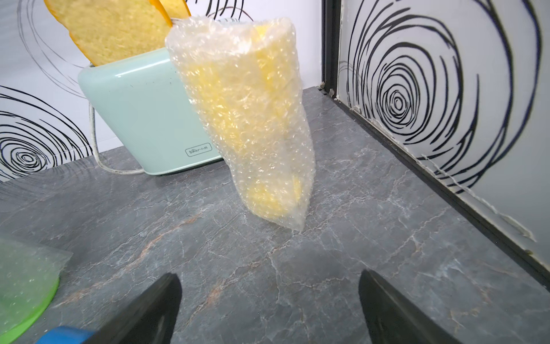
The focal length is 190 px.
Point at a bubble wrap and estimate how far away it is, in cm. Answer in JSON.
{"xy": [235, 62], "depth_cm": 12.5}
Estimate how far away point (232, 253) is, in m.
0.21
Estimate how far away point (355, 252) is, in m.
0.19
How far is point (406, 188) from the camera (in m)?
0.23
